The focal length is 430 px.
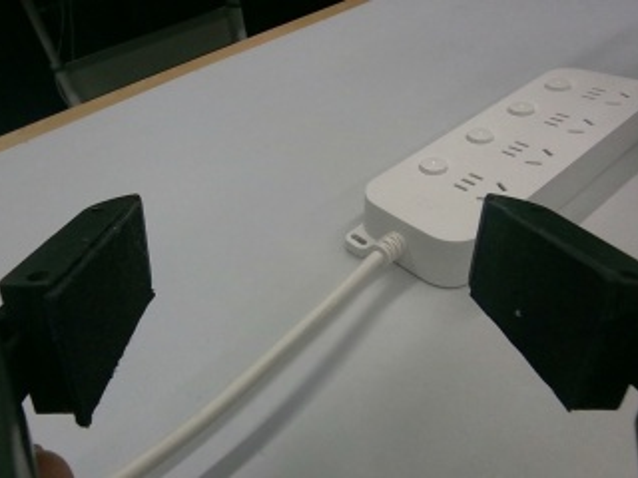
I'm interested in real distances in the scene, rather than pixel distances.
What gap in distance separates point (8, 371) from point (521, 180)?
233 mm

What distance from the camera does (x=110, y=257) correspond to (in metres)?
0.08

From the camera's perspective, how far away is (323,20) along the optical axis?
59.5 centimetres

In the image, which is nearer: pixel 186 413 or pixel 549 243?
pixel 549 243

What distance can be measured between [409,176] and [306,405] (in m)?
0.13

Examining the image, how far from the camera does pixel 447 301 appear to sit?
21.6 centimetres

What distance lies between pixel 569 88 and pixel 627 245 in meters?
0.12

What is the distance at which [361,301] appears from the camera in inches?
8.69

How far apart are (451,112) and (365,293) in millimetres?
204

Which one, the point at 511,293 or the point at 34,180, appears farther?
the point at 34,180

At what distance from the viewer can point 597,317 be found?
0.248ft

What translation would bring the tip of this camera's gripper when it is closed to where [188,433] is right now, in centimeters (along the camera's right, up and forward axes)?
(-4.5, -7.9, 5.3)

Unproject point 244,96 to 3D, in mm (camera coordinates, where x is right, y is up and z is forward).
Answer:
(-76, 145, 434)

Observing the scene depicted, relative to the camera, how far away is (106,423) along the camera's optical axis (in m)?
0.18

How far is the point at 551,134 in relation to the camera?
0.26 m

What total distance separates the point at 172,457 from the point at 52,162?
32.1 cm

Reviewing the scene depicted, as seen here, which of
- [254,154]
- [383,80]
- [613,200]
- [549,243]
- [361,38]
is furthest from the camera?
[361,38]

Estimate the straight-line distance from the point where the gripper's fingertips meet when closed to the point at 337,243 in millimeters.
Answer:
149

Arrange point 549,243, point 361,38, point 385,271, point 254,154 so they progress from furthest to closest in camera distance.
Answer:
point 361,38, point 254,154, point 385,271, point 549,243

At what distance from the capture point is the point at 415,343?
200 mm

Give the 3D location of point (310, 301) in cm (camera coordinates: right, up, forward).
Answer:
(-0.5, -3.2, 22.4)

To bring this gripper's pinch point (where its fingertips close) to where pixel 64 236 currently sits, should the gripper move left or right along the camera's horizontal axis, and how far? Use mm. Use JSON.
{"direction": "left", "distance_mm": 45}

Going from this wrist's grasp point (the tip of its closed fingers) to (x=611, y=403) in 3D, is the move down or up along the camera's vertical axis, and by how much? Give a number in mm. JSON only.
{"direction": "down", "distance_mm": 34}

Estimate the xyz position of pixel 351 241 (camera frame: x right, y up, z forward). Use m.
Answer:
(0.018, -0.002, 0.244)

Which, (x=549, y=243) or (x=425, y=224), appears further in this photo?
(x=425, y=224)

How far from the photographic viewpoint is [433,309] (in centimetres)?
21.3

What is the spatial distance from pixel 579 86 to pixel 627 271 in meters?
0.27
